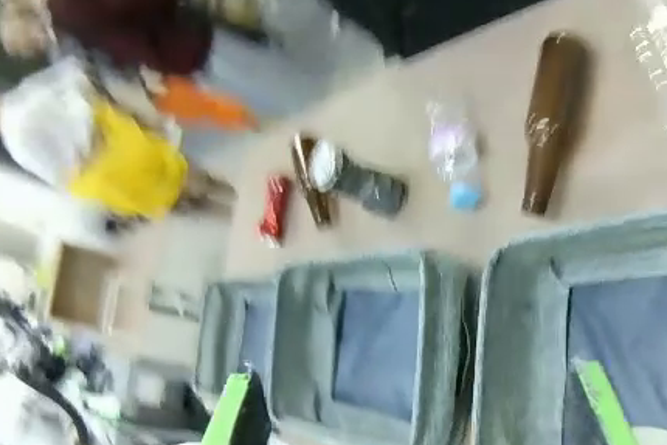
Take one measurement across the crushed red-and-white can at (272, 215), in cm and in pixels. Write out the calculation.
Actual size ≈ 11.9 cm
Edge pixels: (269, 240), (279, 176)
Size in the image = √((279 − 269)² + (240 − 176)²) = 65 px
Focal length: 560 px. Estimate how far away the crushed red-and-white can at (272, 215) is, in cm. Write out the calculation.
Depth = focal length × actual size ÷ size in the image = 560 × 11.9 ÷ 65 = 102.5 cm
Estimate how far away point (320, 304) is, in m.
0.800
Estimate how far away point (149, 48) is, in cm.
188.9
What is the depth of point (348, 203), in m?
0.875
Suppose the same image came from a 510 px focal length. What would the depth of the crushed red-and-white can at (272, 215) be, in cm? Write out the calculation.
Depth = focal length × actual size ÷ size in the image = 510 × 11.9 ÷ 65 = 93.4 cm
